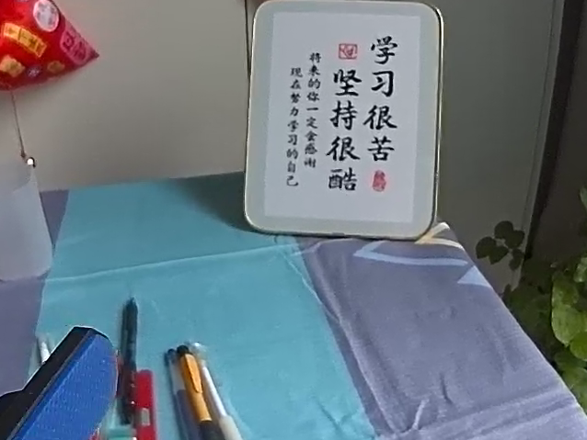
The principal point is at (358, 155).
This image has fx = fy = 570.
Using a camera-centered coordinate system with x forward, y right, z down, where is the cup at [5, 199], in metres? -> 0.439, -0.314, 0.030
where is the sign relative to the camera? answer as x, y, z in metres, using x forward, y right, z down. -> 0.562, -0.013, -0.074
